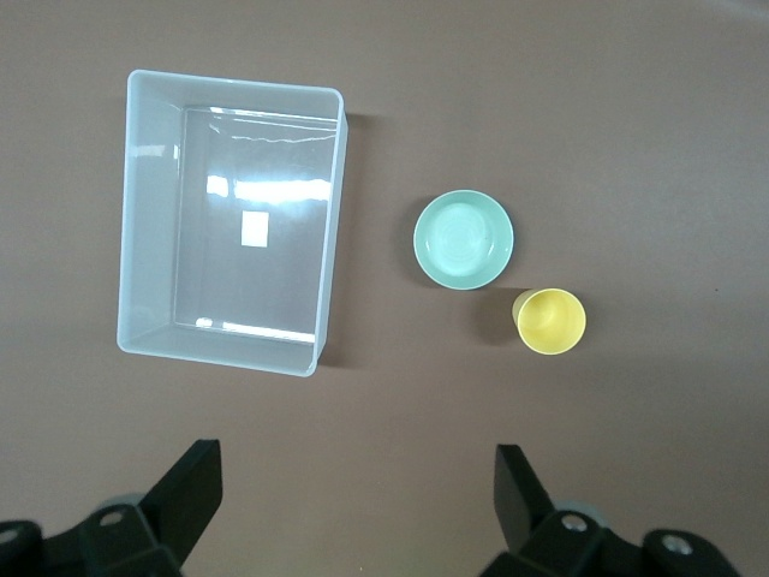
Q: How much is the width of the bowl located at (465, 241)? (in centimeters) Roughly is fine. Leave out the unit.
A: 12
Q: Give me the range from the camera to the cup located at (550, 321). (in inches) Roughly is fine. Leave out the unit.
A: 23
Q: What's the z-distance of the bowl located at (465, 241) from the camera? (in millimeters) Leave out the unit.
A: 605
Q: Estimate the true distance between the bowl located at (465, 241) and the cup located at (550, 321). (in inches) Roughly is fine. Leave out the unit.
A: 6
